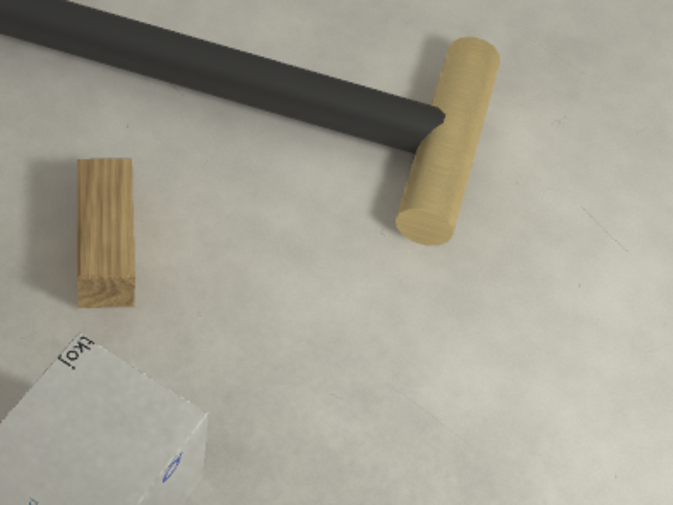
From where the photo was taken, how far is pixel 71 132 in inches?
26.34

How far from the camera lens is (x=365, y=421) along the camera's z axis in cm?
60.4

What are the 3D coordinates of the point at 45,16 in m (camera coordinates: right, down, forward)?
(-0.138, -0.112, 0.675)

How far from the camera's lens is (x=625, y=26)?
29.58 inches

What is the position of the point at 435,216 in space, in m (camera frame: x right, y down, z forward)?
(0.044, -0.016, 0.638)

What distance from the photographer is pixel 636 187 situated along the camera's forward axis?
0.69 meters

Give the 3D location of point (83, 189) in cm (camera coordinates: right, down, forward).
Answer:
(-11.0, -2.8, 62.0)

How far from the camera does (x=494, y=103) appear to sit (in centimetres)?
71.0

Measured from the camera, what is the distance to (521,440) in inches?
23.93

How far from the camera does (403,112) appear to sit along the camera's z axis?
0.67 m

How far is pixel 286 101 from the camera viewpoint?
67.1 centimetres

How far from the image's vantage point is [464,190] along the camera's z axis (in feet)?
2.16
